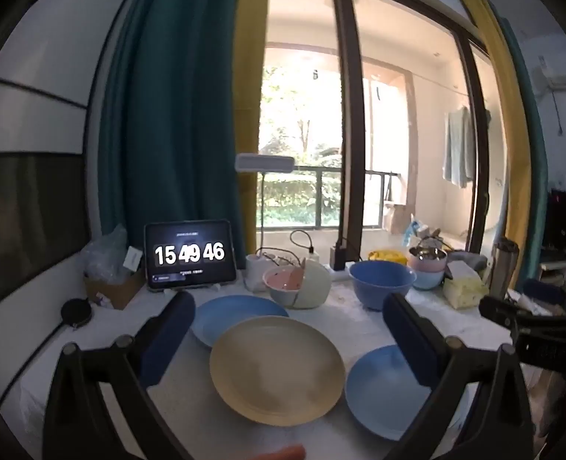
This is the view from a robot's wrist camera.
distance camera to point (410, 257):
53.6 cm.
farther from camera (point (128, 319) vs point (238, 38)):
Point (238, 38).
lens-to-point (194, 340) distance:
35.6 cm.
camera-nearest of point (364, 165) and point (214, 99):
Point (214, 99).
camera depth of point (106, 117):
42.4 cm.
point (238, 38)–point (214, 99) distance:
21.2 cm.
